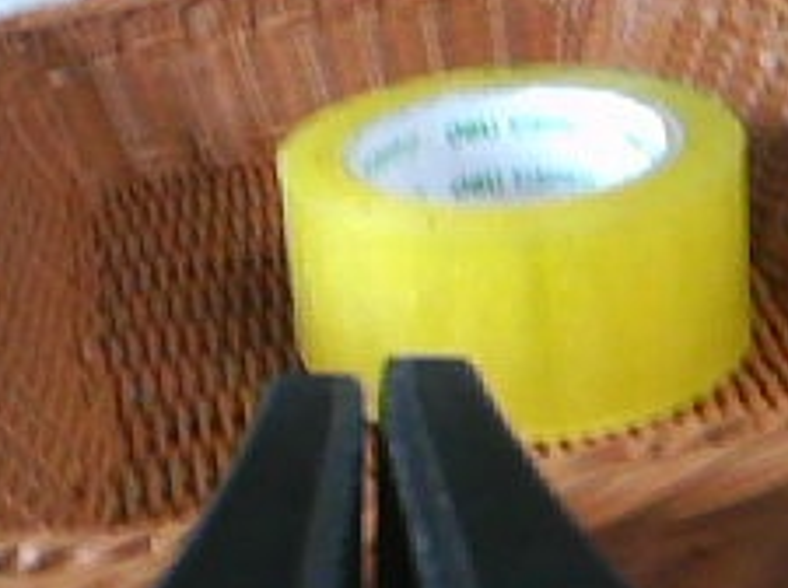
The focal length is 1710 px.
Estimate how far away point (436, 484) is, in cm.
9.5
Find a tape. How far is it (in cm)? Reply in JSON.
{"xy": [534, 218], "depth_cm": 36.3}
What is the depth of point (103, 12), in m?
0.548
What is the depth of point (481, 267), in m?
0.360
